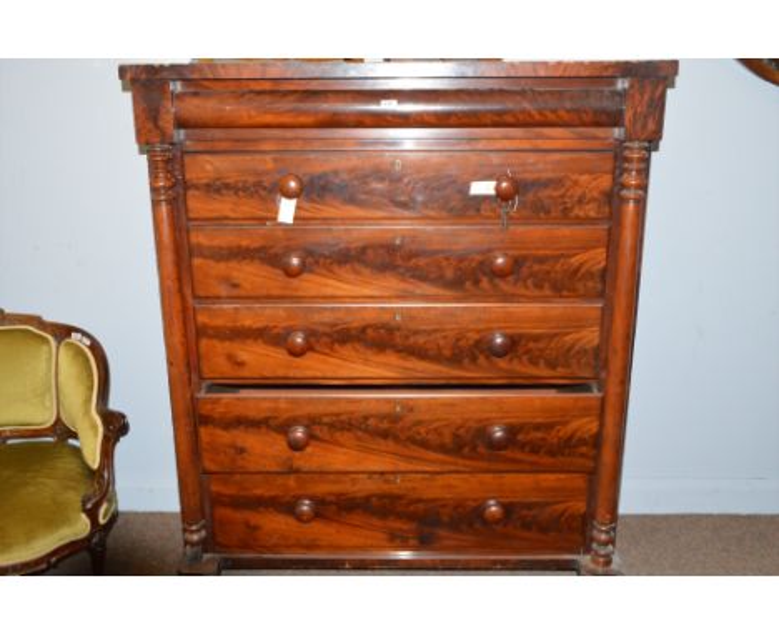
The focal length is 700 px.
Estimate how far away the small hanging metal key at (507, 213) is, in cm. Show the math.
Endpoints: (515, 195), (507, 227)
True size: about 8.5 cm
Apparent size = sqrt((515 - 507)^2 + (227 - 195)^2) = 33 px
Depth = focal length * true size / apparent size = 700 * 8.5 / 33 = 180.3 cm
